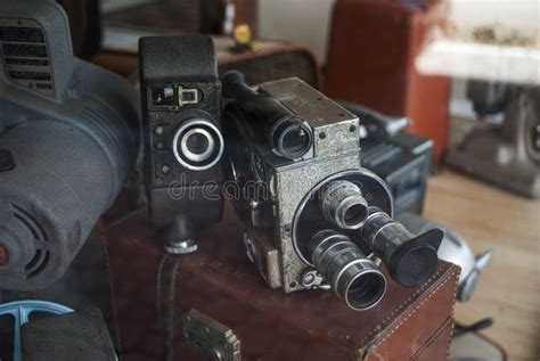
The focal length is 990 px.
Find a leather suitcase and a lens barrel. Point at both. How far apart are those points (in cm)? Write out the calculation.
Leather suitcase: pixel (264, 305), depth ≈ 72.4 cm
Lens barrel: pixel (402, 248), depth ≈ 67.0 cm
Difference in the image plane ≈ 10.4 cm
Depth difference = 72.4 - 67.0 = 5.4 cm
Distance = sqrt(difference in the image plane^2 + depth difference^2) = sqrt(10.4^2 + 5.4^2) = 11.7 cm
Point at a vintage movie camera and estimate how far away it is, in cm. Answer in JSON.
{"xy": [313, 195], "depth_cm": 70.5}
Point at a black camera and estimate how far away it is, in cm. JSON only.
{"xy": [182, 136], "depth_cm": 74.5}
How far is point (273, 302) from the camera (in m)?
0.726
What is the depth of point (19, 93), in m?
0.753
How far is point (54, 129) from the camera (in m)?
0.737
